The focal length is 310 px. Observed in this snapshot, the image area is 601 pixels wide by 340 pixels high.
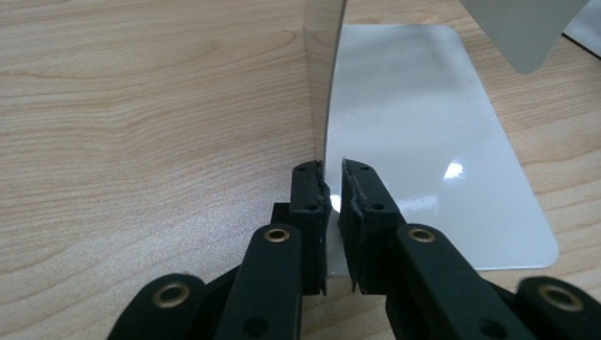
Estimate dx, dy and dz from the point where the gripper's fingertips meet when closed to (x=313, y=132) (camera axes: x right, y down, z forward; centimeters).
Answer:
(-0.4, -2.3, 1.7)

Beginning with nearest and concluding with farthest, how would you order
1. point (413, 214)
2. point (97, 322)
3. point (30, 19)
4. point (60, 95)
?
point (97, 322)
point (413, 214)
point (60, 95)
point (30, 19)

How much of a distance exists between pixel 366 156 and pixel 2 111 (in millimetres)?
155

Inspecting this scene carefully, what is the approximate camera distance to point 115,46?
0.15 metres

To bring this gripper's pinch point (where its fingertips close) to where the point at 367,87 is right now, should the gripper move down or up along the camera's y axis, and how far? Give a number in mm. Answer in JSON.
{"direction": "up", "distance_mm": 48}

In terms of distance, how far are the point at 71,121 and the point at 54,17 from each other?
7.9 centimetres

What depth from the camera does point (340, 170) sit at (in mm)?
109

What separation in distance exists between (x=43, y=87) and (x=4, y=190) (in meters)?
0.05

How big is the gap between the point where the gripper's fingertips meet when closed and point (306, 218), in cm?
4.1

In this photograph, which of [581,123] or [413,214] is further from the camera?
[581,123]

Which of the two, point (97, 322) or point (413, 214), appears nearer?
point (97, 322)

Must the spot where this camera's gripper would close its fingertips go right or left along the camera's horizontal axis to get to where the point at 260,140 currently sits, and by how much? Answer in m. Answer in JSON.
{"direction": "left", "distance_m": 0.027}

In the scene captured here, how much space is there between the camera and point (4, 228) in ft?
0.34

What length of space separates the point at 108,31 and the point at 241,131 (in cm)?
9.9

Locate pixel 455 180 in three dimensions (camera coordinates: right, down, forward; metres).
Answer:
(0.062, 0.004, 0.124)

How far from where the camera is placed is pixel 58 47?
0.500 feet

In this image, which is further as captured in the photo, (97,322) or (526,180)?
(526,180)

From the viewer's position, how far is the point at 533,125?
0.14 m

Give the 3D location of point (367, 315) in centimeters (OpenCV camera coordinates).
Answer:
(2.1, 4.6, 9.6)

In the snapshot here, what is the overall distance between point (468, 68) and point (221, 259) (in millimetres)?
153

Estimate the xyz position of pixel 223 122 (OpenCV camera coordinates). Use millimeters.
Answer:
(-34, -21, 133)

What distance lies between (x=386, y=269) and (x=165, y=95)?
0.394 ft

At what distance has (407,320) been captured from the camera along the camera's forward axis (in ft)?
0.21

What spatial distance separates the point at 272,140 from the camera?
129 mm

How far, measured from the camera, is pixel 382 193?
80 millimetres

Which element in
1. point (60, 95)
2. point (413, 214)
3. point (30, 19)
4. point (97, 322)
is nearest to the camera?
point (97, 322)

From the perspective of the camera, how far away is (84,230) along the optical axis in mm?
105
